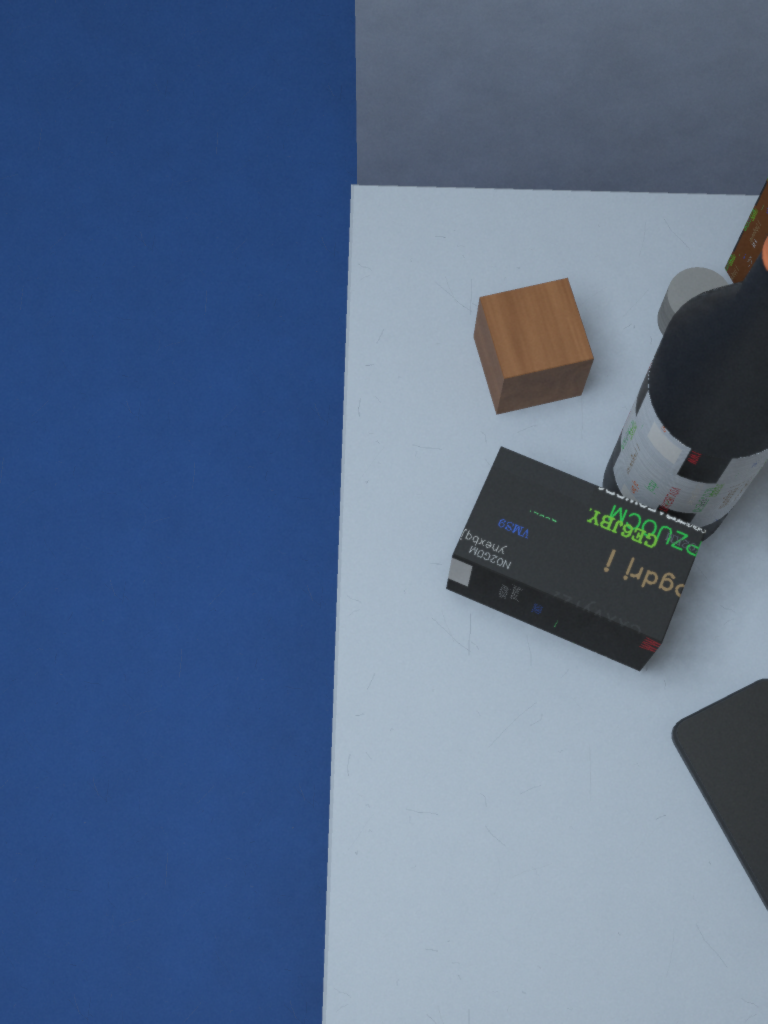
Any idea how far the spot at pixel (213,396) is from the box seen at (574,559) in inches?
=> 39.6 inches
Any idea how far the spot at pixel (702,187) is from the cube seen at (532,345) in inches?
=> 32.7 inches
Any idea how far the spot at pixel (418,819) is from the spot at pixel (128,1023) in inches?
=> 32.7 inches
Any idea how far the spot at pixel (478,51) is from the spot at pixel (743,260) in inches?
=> 22.6 inches
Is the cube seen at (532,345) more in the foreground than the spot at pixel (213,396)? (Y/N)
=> Y
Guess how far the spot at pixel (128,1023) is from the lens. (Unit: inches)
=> 59.2 inches
